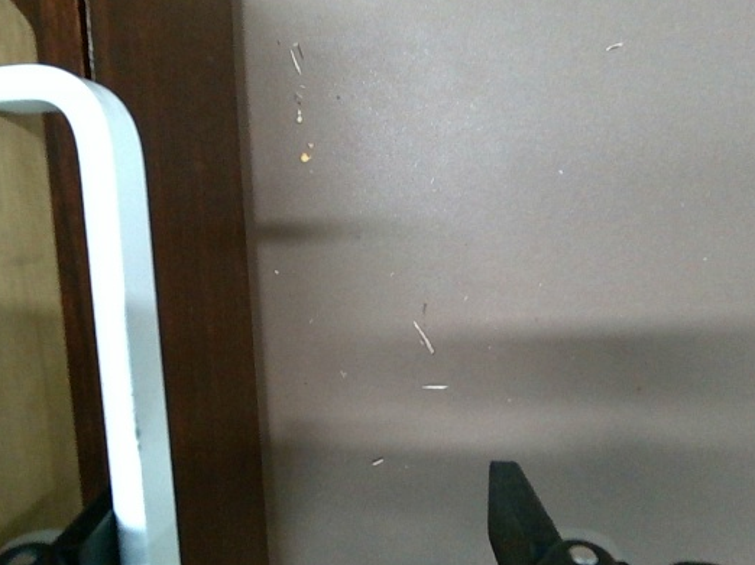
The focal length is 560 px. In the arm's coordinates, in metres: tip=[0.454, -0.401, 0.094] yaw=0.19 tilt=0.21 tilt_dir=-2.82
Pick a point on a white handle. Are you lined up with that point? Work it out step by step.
White handle: at (113, 177)
Going straight down, the gripper lands at: (384, 370)
Offset right in the image ≈ -0.030 m
Offset up in the image ≈ 0.086 m
Image right, in the arm's axes = (cos(yaw), sin(yaw)) = (cos(0.19), sin(0.19)) = (0.982, 0.189)
Image up, in the arm's axes = (-sin(yaw), cos(yaw)) = (-0.189, 0.982)
Move = offset right * image right + offset up * image up = -0.030 * (0.982, 0.189) + 0.086 * (-0.189, 0.982) = (-0.046, 0.079) m
Goal = tip + move = (0.454, -0.401) + (-0.046, 0.079) = (0.408, -0.322) m
Distance to move = sqrt((-0.046)^2 + 0.079^2) = 0.091 m
Lined up (within 0.02 m)? 0.091 >= 0.02, so no
